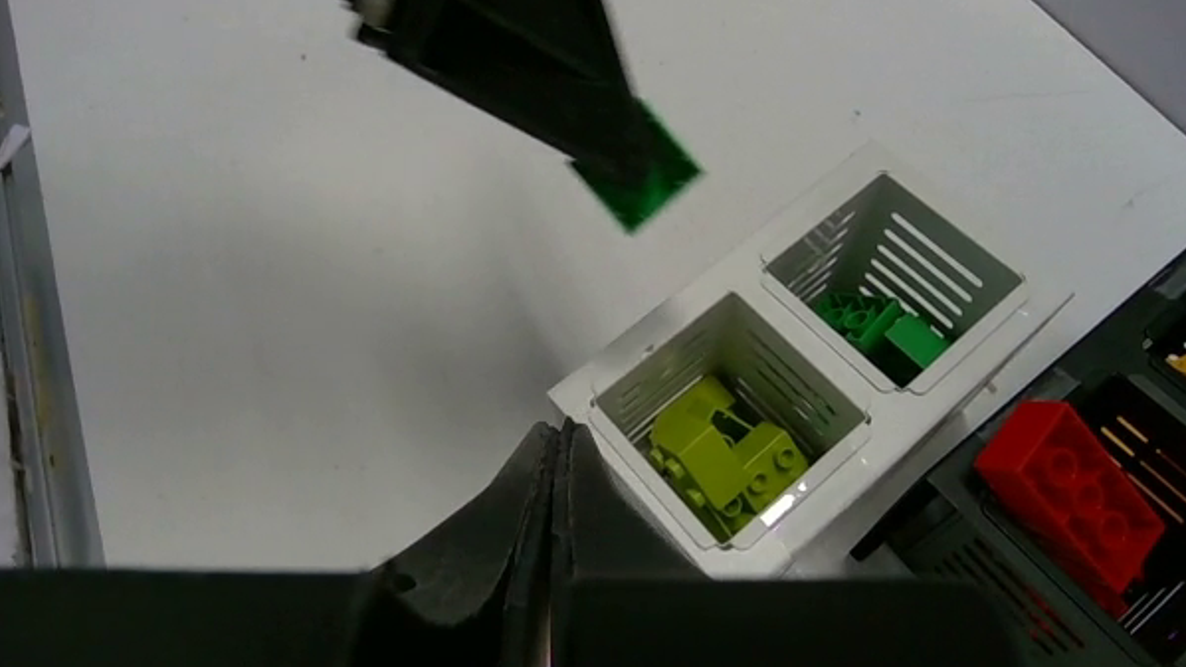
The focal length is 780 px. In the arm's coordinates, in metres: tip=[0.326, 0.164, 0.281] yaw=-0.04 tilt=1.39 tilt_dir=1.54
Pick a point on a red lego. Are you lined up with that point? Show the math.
Red lego: at (1050, 472)
Where the gripper would land if lowered straight down: (611, 648)
Offset right in the image ~ 0.152 m
Offset up in the image ~ 0.033 m
Image right, in the arm's axes = (cos(yaw), sin(yaw)) = (cos(-0.04), sin(-0.04)) = (0.999, -0.040)
Image up, in the arm's axes = (-sin(yaw), cos(yaw)) = (0.040, 0.999)
Move = offset right * image right + offset up * image up = 0.152 * (0.999, -0.040) + 0.033 * (0.040, 0.999) = (0.153, 0.027) m
Target = tip + move = (0.326, 0.164) + (0.153, 0.027) = (0.479, 0.191) m
Length of the move = sqrt(0.153**2 + 0.027**2) = 0.155 m
Lined up (within 0.02 m)? 0.155 >= 0.02, so no
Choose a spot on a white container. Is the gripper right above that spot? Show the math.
White container: at (874, 230)
Where the gripper would land if lowered straight down: (611, 648)
Offset right in the image ~ 0.129 m
Offset up in the image ~ 0.172 m
Image right, in the arm's axes = (cos(yaw), sin(yaw)) = (cos(-0.04), sin(-0.04)) = (0.999, -0.040)
Image up, in the arm's axes = (-sin(yaw), cos(yaw)) = (0.040, 0.999)
Move = offset right * image right + offset up * image up = 0.129 * (0.999, -0.040) + 0.172 * (0.040, 0.999) = (0.136, 0.167) m
Target = tip + move = (0.326, 0.164) + (0.136, 0.167) = (0.462, 0.331) m
Length of the move = sqrt(0.136**2 + 0.167**2) = 0.215 m
Lined up (within 0.02 m)? 0.215 >= 0.02, so no
